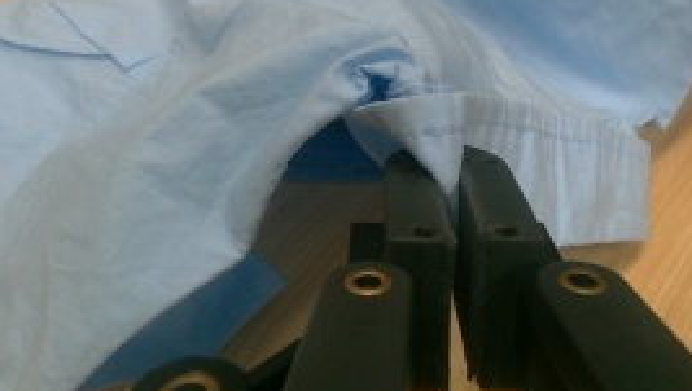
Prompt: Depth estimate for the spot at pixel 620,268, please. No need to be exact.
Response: approx. 7 inches

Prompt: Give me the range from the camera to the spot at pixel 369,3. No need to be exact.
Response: approx. 7 inches

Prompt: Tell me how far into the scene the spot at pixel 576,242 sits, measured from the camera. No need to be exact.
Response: approx. 7 inches

